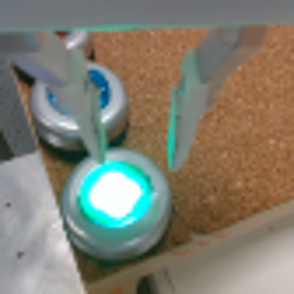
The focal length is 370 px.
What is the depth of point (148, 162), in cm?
23.3
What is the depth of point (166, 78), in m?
0.314
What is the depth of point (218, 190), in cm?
26.1
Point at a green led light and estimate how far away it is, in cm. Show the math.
Location: (113, 194)
Opposite edges: (78, 194), (148, 194)
Span in the image = 148 - 78 = 70 px
Actual span ≈ 4.1 cm
Depth = focal length * actual span / span in the image = 370 * 4.1 / 70 = 21.7 cm
